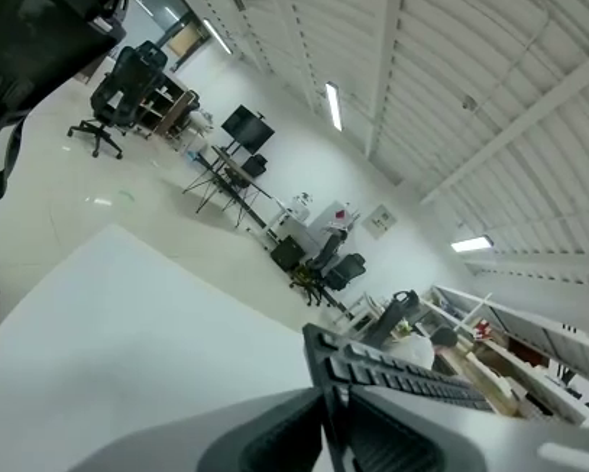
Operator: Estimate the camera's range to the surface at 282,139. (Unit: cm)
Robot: about 472.1 cm
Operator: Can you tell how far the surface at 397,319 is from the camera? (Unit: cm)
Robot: about 126.2 cm
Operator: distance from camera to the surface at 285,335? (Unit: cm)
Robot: about 47.8 cm
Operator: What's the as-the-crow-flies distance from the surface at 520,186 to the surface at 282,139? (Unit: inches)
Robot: about 167.8 in
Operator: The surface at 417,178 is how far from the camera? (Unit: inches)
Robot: about 146.3 in
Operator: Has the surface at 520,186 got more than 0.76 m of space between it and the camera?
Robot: yes
